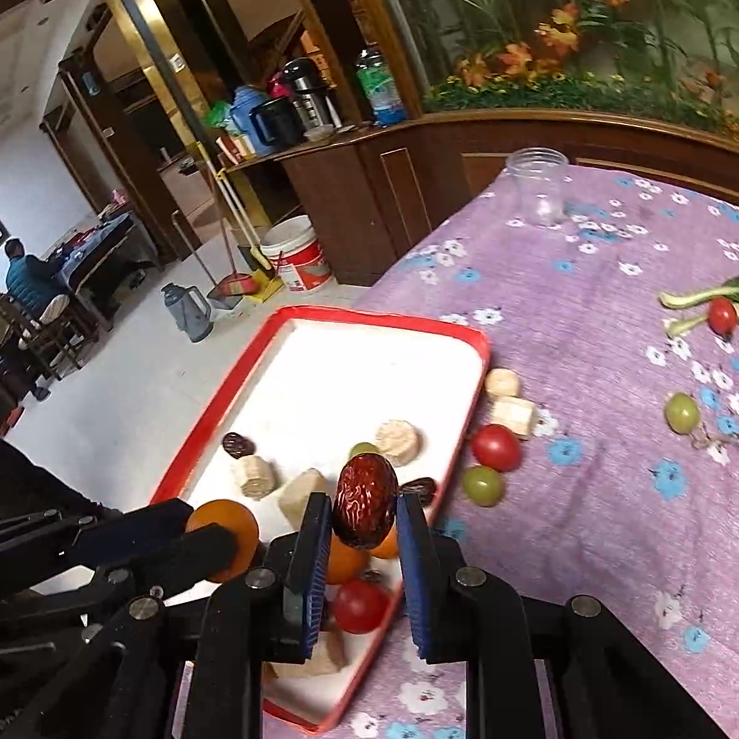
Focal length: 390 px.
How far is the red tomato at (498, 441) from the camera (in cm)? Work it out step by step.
True size ≈ 2.7 cm
Edge pixels: (489, 466), (505, 426)
Apparent size = √((505 - 489)² + (466 - 426)²) = 43 px
Distance from the camera = focal length × true size / apparent size = 390 × 2.7 / 43 = 24.5 cm
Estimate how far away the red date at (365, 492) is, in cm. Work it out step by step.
True size ≈ 3.2 cm
Edge pixels: (360, 548), (369, 453)
Apparent size = √((369 - 360)² + (548 - 453)²) = 95 px
Distance from the camera = focal length × true size / apparent size = 390 × 3.2 / 95 = 13.1 cm
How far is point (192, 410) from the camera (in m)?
1.72
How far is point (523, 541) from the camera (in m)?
0.21
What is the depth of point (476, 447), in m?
0.24
